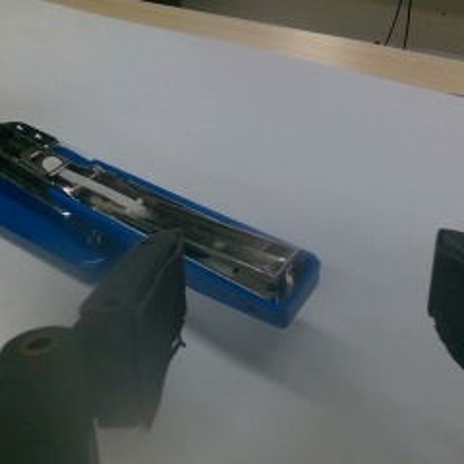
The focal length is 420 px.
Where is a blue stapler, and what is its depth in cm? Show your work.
Pixel: (70, 207)
Edges: (87, 279), (133, 177)
Size in pixels = √((133 - 87)² + (279 - 177)²) = 112 px
Real size ≈ 4.6 cm
Distance from the camera = focal length · real size / size in pixels = 420 · 4.6 / 112 = 17.2 cm
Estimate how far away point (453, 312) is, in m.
0.091
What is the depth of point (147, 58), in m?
0.325
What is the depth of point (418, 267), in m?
0.174
